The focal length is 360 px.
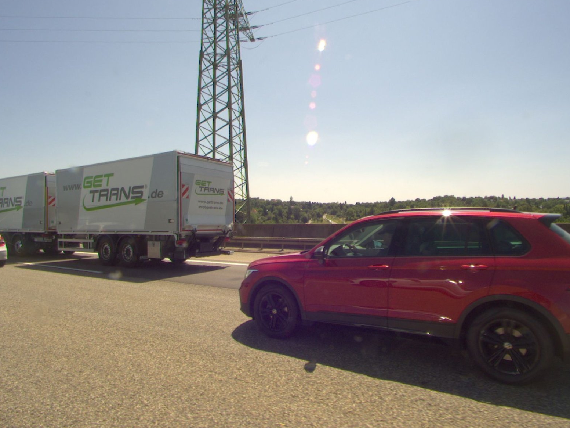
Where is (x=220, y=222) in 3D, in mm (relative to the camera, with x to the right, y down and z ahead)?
(-2220, 297, 12462)

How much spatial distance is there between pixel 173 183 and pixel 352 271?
316 inches

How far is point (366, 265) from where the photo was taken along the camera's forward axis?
406 cm

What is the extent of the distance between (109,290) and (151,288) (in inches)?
35.5

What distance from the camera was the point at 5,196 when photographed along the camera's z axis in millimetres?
17900

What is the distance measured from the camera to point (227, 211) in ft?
42.3

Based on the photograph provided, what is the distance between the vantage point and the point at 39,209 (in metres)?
16.0

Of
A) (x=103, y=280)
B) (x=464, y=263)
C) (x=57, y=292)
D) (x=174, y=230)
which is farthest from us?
(x=174, y=230)

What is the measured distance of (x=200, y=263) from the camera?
1376cm

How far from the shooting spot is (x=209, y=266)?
42.2 ft

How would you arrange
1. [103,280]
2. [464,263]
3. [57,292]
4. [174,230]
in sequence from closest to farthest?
[464,263] → [57,292] → [103,280] → [174,230]

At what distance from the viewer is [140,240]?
12.5 m

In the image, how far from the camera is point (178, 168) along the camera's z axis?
1116cm

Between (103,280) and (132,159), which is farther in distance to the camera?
(132,159)

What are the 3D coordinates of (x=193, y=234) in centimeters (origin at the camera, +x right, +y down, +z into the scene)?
(-286, 61, 1141)

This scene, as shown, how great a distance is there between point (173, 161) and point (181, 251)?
270 centimetres

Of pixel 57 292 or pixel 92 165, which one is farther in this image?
pixel 92 165

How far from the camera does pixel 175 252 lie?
38.6 ft

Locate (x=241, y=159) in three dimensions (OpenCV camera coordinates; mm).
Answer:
(-6503, -7917, 54639)

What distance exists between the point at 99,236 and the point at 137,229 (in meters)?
3.55

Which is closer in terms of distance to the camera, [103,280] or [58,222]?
[103,280]

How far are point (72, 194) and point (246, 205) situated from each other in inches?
1686

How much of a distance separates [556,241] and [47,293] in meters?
9.19
